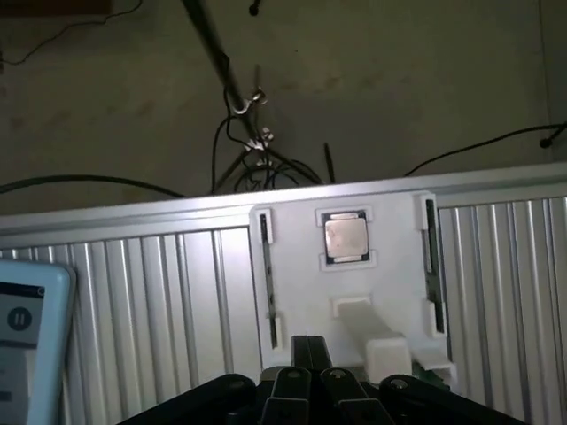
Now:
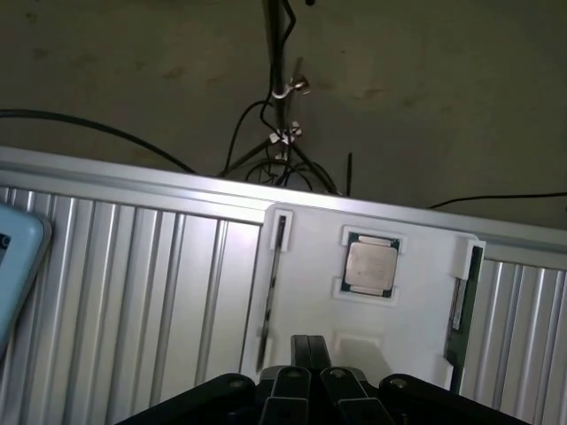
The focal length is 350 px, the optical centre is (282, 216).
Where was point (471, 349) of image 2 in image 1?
[450, 286]
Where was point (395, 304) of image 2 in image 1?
[375, 264]
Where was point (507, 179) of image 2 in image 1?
[477, 130]
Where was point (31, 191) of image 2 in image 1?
[50, 246]
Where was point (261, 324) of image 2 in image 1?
[267, 308]
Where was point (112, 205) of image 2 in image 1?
[120, 241]
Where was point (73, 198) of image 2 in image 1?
[86, 243]
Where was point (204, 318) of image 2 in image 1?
[219, 315]
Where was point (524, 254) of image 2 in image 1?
[474, 196]
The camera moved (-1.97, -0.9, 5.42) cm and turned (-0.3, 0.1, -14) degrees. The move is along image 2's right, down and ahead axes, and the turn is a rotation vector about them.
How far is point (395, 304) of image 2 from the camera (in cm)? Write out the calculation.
Same point in image 1: (375, 264)
Lens distortion: small
Corrected for the turn = (375, 264) rotated by (0.3, -0.1, 14) degrees = (360, 283)
Shift in x = 360 − 395 = -35 px
Pixels from centre = 360 − 282 = 78 px
Depth = (focal length × move right − pixels from centre × move ahead) ÷ shift = (350 × (-1.97) − 78 × 5.42) ÷ (-35) = (-689.5 − 422.76) ÷ (-35) = -1112.26 ÷ (-35) = 31.8 cm
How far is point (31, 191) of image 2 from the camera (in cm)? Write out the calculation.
Same point in image 1: (50, 246)
Lens distortion: small
Corrected for the turn = (50, 246) rotated by (0.3, -0.1, 14) degrees = (49, 187)
Shift in x = 49 − 31 = 18 px
Pixels from centre = 49 − 282 = -233 px
Depth = (focal length × move right − pixels from centre × move ahead) ÷ shift = (350 × (-1.97) − (-233) × 5.42) ÷ 18 = (-689.5 − (-1262.86)) ÷ 18 = 573.36 ÷ 18 = 31.9 cm
